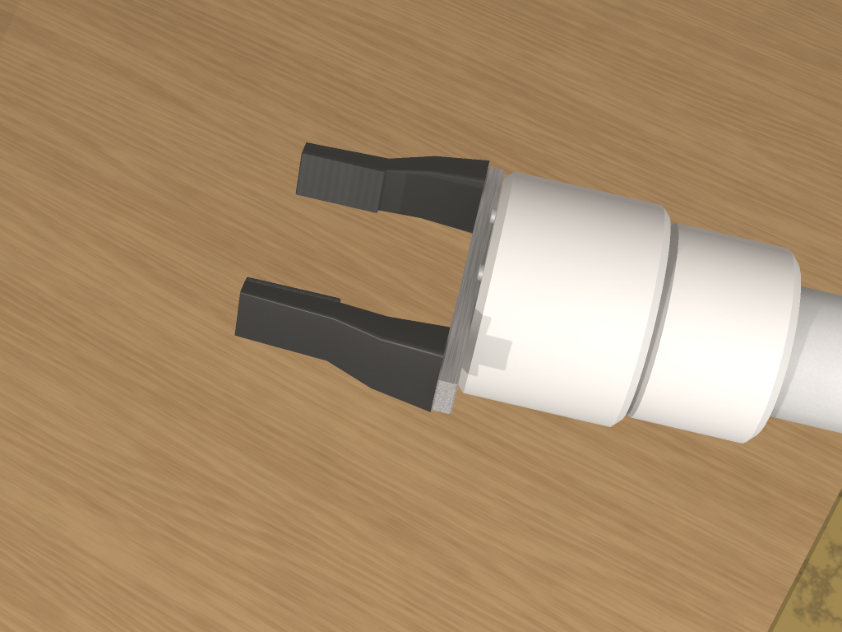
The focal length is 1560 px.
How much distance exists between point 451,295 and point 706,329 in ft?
4.70

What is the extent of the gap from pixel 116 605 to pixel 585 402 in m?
1.26

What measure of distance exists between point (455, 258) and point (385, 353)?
4.862 ft

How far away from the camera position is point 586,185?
200.9 cm

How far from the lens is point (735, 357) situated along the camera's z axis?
0.47 metres

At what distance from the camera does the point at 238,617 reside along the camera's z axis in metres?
1.64

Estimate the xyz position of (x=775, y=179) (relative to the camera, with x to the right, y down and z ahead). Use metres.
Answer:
(0.460, -0.176, 2.023)

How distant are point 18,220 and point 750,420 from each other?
1.60 meters

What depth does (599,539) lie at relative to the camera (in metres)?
1.71

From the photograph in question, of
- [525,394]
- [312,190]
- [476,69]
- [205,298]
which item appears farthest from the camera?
[476,69]

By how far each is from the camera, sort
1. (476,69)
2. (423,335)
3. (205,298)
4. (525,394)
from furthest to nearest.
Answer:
1. (476,69)
2. (205,298)
3. (525,394)
4. (423,335)

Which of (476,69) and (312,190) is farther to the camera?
(476,69)

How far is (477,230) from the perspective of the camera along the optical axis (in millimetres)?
515

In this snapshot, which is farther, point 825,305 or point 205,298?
point 205,298

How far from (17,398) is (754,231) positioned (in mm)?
925

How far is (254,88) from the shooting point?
209.5 centimetres

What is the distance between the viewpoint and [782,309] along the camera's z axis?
470 mm

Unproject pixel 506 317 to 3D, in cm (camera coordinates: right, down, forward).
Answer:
(2.6, 0.0, 46.7)

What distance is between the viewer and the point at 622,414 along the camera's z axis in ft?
1.59

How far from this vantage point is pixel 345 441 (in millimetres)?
1774

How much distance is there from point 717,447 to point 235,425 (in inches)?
21.70

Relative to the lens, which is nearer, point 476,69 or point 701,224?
point 701,224

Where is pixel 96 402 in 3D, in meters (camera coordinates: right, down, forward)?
(-0.373, 0.100, 1.796)
